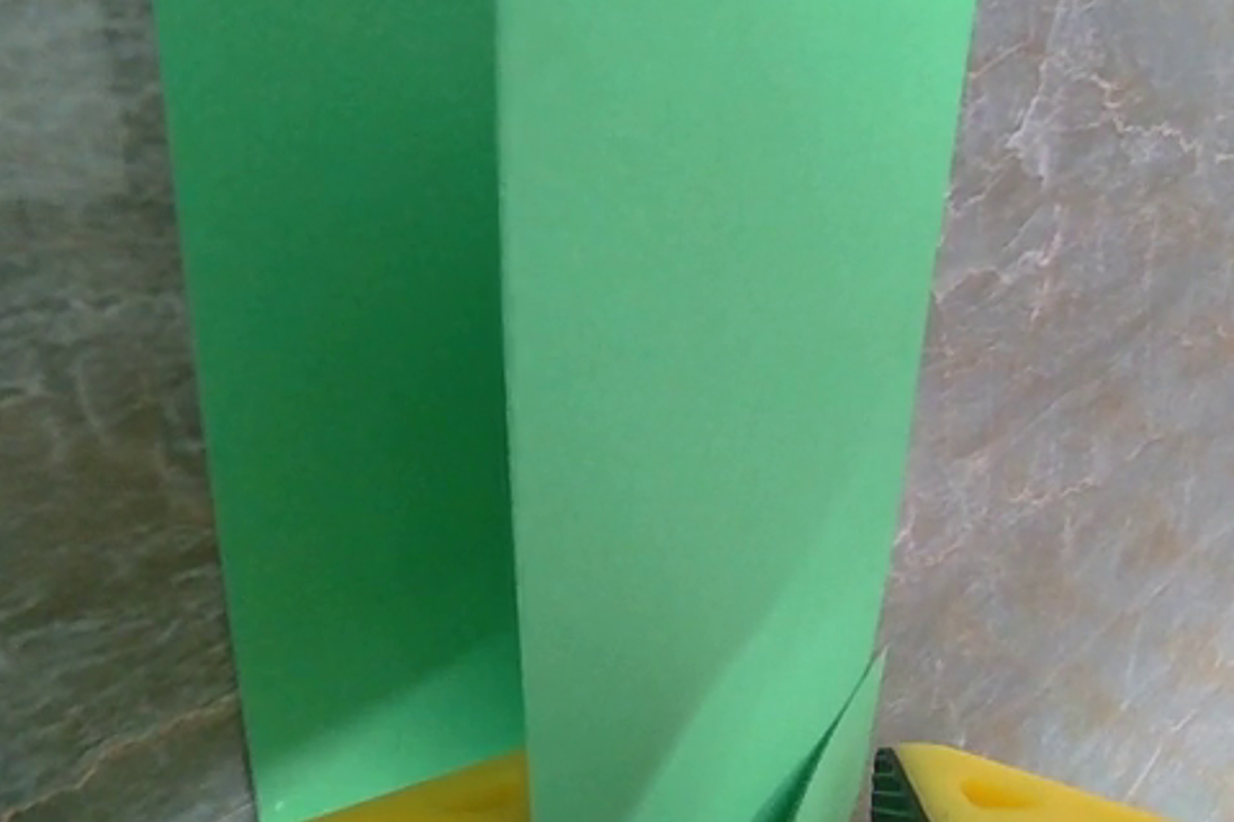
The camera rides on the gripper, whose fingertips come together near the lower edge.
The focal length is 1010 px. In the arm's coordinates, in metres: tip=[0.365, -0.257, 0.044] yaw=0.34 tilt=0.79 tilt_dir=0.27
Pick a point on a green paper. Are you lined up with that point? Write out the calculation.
Green paper: at (327, 39)
Spot straight below the gripper: (715, 771)
Error right in the image ≈ -0.011 m
Error up in the image ≈ 0.065 m
Image right, in the arm's axes = (cos(yaw), sin(yaw)) = (cos(0.34), sin(0.34)) = (0.943, 0.333)
Image up, in the arm's axes = (-sin(yaw), cos(yaw)) = (-0.333, 0.943)
Move = error right · image right + error up · image up = -0.011 · (0.943, 0.333) + 0.065 · (-0.333, 0.943) = (-0.032, 0.058) m
New position = tip + move = (0.365, -0.257) + (-0.032, 0.058) = (0.333, -0.199) m
Distance to move = √((-0.032)² + 0.058²) = 0.066 m
Lined up (within 0.02 m)? 0.066 ≥ 0.02, so no
